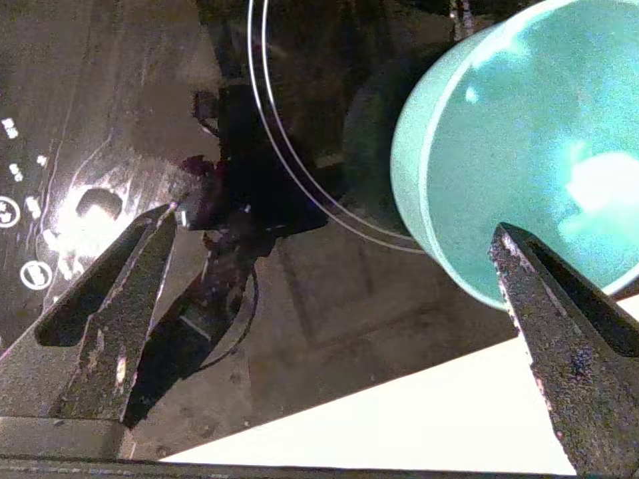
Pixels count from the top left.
(1) Range to the black cooktop at x=294, y=312?
Solution: Approx. 21.7 cm.
(2) Give the 3D distance separating the black cooktop at x=294, y=312 and pixel x=2, y=215.
Solution: Approx. 13.8 cm.
(3) Camera distance of the light blue bowl at x=547, y=140?
Solution: Approx. 20.5 cm.
